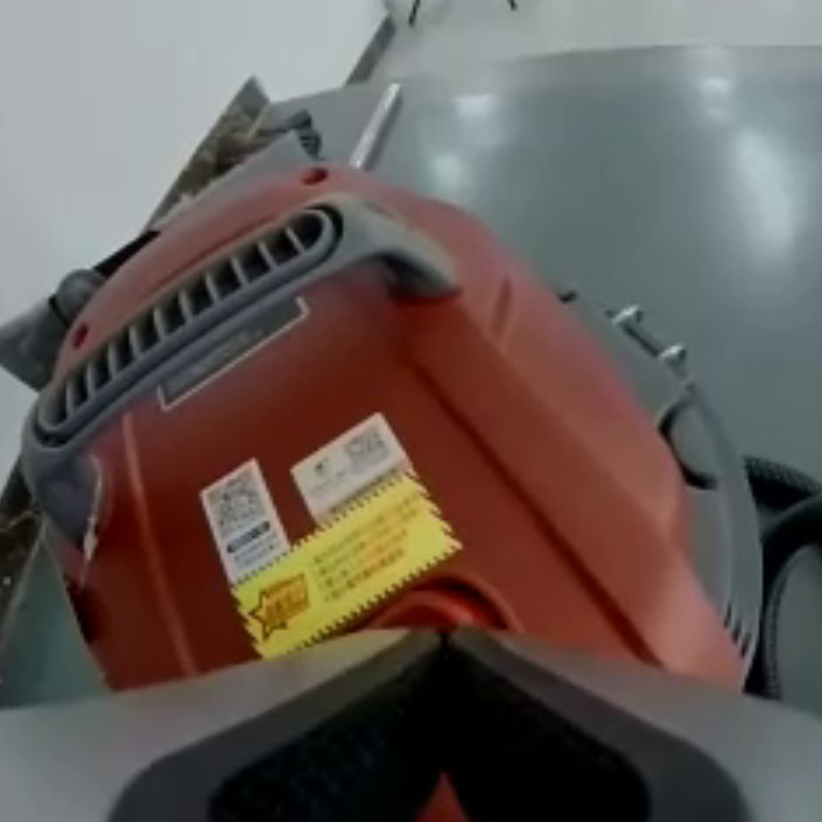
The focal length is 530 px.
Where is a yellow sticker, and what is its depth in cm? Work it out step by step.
Location: (376, 547)
Endpoints: (316, 531), (369, 610)
Size in the image = sqrt((369 - 316)^2 + (610 - 531)^2) = 95 px
Real size: about 2.6 cm
Distance from the camera = focal length * real size / size in the image = 530 * 2.6 / 95 = 14.5 cm
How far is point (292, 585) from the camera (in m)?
0.14
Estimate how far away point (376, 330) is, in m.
0.16
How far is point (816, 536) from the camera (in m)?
0.36
